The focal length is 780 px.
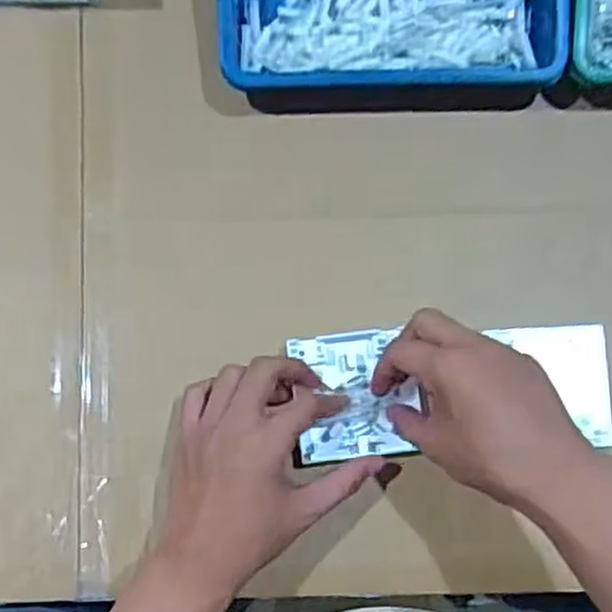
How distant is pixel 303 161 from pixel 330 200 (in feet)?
0.115

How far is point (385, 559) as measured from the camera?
1.675ft

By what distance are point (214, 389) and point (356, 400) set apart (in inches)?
3.82

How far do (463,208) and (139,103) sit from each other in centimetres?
25.1

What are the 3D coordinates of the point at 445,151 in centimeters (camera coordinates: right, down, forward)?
(10.5, -11.4, 61.8)

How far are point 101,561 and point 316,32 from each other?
0.391 m

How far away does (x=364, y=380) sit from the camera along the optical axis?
1.756 ft

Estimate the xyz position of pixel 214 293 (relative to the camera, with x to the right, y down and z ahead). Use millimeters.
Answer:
(-68, -8, 586)

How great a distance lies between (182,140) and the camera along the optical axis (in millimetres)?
590

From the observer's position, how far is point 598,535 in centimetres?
39.5

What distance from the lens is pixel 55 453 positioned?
20.62 inches

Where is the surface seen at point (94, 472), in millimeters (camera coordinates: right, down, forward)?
(-146, 115, 523)

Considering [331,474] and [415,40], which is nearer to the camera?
[331,474]

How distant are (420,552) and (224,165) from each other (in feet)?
1.030

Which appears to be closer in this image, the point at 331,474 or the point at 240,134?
the point at 331,474

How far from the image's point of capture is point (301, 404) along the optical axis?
1.575ft

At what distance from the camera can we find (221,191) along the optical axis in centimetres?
59.8

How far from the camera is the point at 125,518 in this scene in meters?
0.519

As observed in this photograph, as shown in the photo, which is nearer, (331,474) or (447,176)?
(331,474)

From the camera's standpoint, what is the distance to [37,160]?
0.574m

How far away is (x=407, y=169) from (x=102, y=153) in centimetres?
22.6
